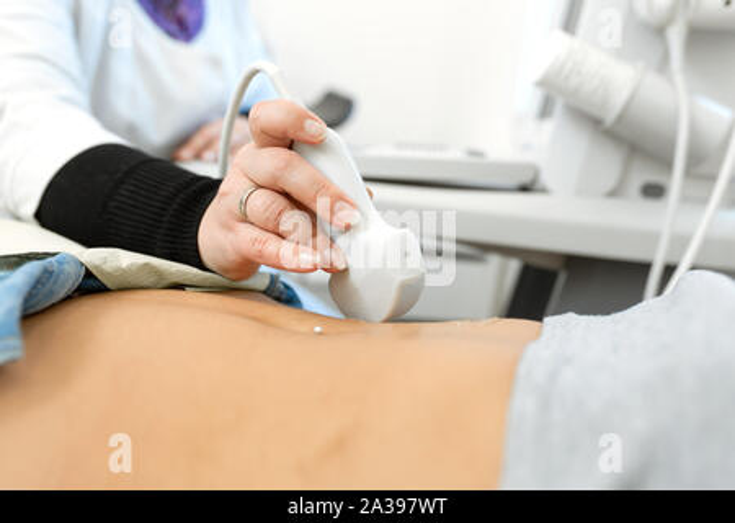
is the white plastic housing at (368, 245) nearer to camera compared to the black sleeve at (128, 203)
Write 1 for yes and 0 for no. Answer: 1
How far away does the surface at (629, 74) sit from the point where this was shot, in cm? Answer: 58.3
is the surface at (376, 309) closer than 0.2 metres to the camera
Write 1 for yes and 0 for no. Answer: 0
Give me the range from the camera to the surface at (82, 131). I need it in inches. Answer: 21.2
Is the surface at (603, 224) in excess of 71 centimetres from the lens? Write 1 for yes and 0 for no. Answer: 0
